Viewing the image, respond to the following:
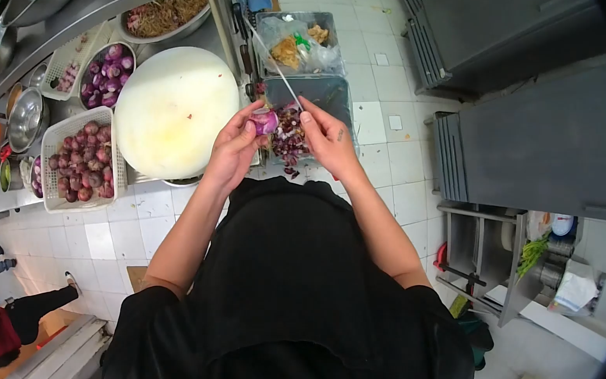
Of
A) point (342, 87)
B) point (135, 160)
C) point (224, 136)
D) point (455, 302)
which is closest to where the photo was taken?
point (224, 136)

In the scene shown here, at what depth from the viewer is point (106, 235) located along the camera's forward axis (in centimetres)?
126.9

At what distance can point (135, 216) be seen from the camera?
132.7cm

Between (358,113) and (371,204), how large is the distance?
4.022 feet

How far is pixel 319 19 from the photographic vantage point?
0.876 meters

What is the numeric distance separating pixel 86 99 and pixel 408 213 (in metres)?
1.855

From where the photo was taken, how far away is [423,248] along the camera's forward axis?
1.620 metres

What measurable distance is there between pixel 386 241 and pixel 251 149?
293mm

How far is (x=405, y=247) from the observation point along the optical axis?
1.347 feet

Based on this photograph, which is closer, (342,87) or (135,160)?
(135,160)

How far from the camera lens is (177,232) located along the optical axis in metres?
0.381

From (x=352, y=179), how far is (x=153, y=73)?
0.566 m

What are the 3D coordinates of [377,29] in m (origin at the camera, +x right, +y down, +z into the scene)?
(0.593, -1.198, 1.466)

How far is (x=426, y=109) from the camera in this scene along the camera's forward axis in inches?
60.86

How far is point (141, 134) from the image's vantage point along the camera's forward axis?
500 millimetres

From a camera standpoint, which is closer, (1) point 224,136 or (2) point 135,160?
(1) point 224,136

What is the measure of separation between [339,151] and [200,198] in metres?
0.244

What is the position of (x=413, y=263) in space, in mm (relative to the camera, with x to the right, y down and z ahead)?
(208, 137, 402)

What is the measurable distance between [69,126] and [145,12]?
0.435 metres

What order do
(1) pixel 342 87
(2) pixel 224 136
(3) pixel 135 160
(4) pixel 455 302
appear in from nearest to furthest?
(2) pixel 224 136, (3) pixel 135 160, (1) pixel 342 87, (4) pixel 455 302

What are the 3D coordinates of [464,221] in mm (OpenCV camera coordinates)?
(1278, 246, 1567)

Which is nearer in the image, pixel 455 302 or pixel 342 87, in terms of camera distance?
pixel 342 87

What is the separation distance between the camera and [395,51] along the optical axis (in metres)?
1.498
